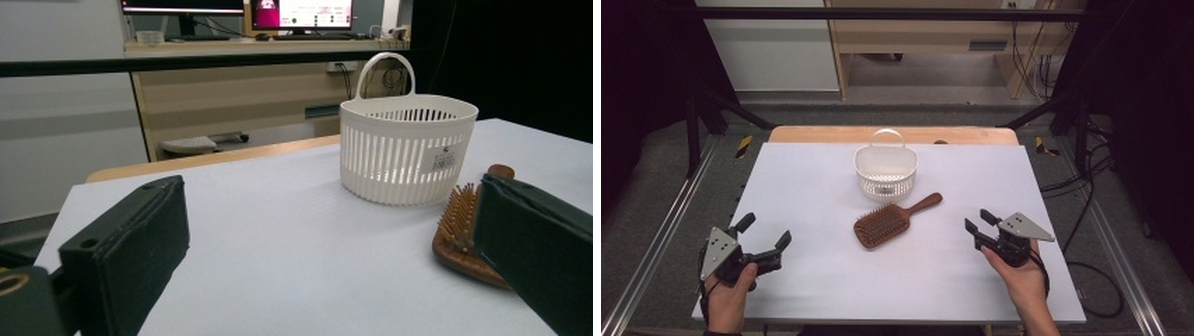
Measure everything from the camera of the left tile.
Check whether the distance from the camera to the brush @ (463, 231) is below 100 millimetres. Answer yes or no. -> No
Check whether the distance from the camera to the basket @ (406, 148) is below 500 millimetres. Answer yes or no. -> Yes
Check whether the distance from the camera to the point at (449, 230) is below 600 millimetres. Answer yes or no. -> Yes
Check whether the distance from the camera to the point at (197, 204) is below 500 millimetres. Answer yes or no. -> Yes
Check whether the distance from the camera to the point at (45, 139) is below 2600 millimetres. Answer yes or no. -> Yes
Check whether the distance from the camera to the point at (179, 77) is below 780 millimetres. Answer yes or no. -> No
